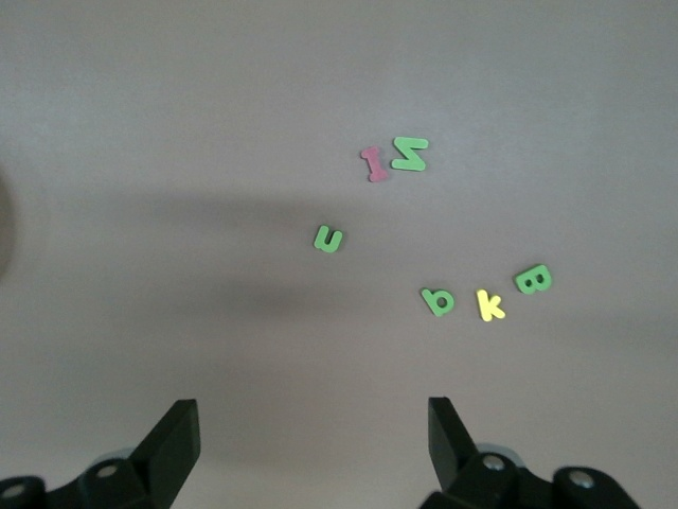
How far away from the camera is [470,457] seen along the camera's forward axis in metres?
0.112

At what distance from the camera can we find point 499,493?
9.4cm

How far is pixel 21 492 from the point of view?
3.78 inches

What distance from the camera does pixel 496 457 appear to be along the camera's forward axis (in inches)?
4.16

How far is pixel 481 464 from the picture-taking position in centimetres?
10.5

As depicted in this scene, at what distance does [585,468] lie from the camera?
0.329ft

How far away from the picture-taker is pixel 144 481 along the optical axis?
0.111m

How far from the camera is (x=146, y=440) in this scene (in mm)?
118

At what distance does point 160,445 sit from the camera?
118mm
